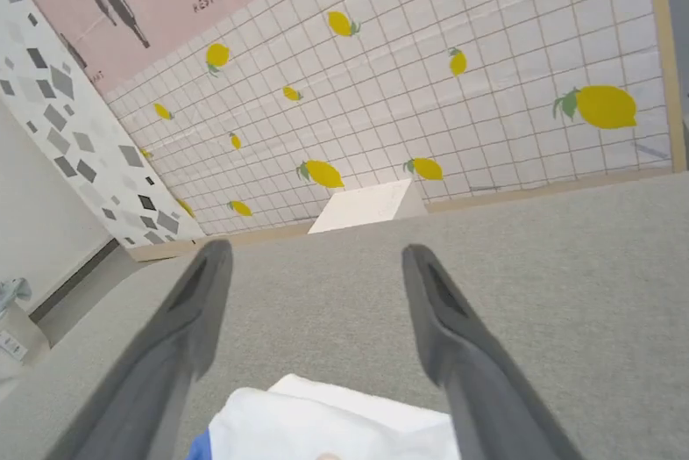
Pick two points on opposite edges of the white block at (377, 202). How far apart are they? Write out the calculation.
Actual size ≈ 23.7 cm
Edge pixels: (320, 212), (419, 196)
Apparent size = sqrt((419 - 320)^2 + (212 - 196)^2) = 100 px
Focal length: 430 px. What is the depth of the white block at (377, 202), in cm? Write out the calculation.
Depth = focal length * actual size / apparent size = 430 * 23.7 / 100 = 101.9 cm
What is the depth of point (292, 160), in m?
1.11
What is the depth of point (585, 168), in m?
0.79
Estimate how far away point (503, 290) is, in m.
0.29
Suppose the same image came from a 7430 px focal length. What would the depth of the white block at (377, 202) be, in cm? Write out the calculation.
Depth = focal length * actual size / apparent size = 7430 * 23.7 / 100 = 1760.9 cm
